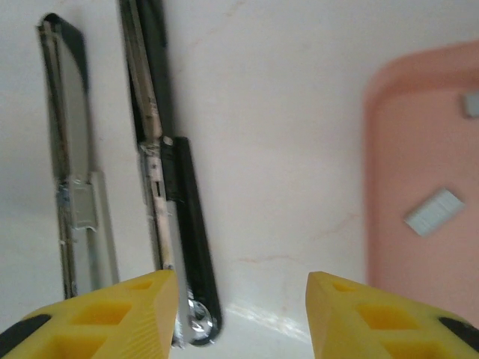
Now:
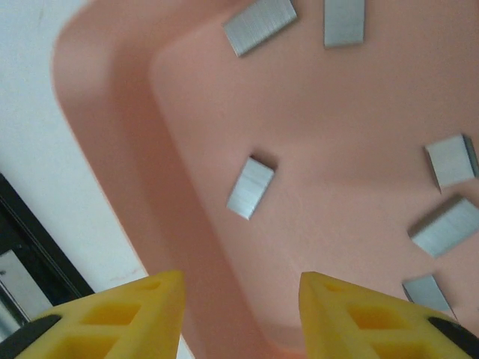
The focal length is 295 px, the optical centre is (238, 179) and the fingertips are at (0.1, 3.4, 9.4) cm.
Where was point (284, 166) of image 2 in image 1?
[470, 203]
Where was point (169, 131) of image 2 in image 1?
[377, 150]
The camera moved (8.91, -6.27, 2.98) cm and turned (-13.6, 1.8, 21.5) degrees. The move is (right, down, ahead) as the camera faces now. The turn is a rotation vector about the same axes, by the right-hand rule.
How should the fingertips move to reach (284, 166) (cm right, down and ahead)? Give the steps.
In image 1: (470, 203)
Lens distortion: small
Corrected for the turn = (470, 203) rotated by (13.6, -1.8, -21.5) degrees = (445, 47)
Shift in x = 445 - 284 = 161 px
Pixels from centre = 445 - 238 = 207 px
Depth = (focal length * move right - pixels from centre * move ahead) / shift = (295 * 8.91 - 207 * 2.98) / 161 = (2628.45 - 616.86) / 161 = 2011.59 / 161 = 12.5 cm
Right of the camera = (x - centre x) * depth / focal length = (284 - 238) * 12.5 / 295 = 1.9 cm
Down from the camera = (y - centre y) * depth / focal length = (166 - 179) * 12.5 / 295 = -0.6 cm
Offset = (right, down, depth) - fingertips = (1.9, -0.6, 12.5) - (0.1, 3.4, 9.4) = (1.8, -4.0, 3.1) cm
Would closing now pinch that exact spot? no
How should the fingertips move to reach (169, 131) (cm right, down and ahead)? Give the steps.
In image 1: (377, 150)
Lens distortion: small
Corrected for the turn = (377, 150) rotated by (13.6, -1.8, -21.5) degrees = (341, 27)
Shift in x = 341 - 169 = 172 px
Pixels from centre = 341 - 238 = 103 px
Depth = (focal length * move right - pixels from centre * move ahead) / shift = (295 * 8.91 - 103 * 2.98) / 172 = (2628.45 - 306.94) / 172 = 2321.51 / 172 = 13.5 cm
Right of the camera = (x - centre x) * depth / focal length = (169 - 238) * 13.5 / 295 = -3.2 cm
Down from the camera = (y - centre y) * depth / focal length = (131 - 179) * 13.5 / 295 = -2.2 cm
Offset = (right, down, depth) - fingertips = (-3.2, -2.2, 13.5) - (0.1, 3.4, 9.4) = (-3.3, -5.6, 4.1) cm
Would closing now pinch that exact spot? no
